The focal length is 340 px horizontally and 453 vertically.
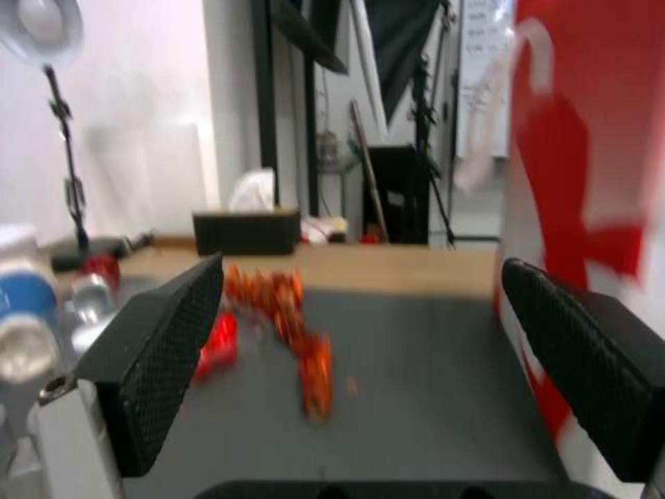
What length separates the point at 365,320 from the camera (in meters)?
0.496

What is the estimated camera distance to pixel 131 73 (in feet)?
2.772

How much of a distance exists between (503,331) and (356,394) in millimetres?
220

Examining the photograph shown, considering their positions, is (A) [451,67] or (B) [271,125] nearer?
(B) [271,125]

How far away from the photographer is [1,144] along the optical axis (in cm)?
96.4

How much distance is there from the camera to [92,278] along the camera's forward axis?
0.509 m

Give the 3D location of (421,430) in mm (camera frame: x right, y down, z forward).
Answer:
(80, 124, 306)

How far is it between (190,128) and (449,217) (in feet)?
7.606

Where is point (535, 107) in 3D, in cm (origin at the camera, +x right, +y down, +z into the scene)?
(16.5, -8.8, 27.2)

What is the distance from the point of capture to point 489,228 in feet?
8.919

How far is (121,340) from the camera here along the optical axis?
0.079 metres

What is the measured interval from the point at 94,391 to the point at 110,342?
0.041 feet

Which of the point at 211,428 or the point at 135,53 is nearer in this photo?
the point at 211,428

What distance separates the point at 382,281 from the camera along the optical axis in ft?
2.080

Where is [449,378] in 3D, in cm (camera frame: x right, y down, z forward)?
(12.8, 10.7, 36.9)

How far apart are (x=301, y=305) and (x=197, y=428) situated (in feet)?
0.795

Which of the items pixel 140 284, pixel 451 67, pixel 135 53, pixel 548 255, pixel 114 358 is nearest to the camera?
pixel 114 358

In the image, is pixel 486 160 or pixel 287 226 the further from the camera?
pixel 287 226

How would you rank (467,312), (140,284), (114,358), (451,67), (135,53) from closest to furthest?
(114,358) < (467,312) < (140,284) < (135,53) < (451,67)

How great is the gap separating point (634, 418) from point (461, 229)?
9.398 ft

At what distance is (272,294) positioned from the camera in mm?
529

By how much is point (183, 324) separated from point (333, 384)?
0.978 ft

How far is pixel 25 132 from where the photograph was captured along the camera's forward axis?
941 millimetres
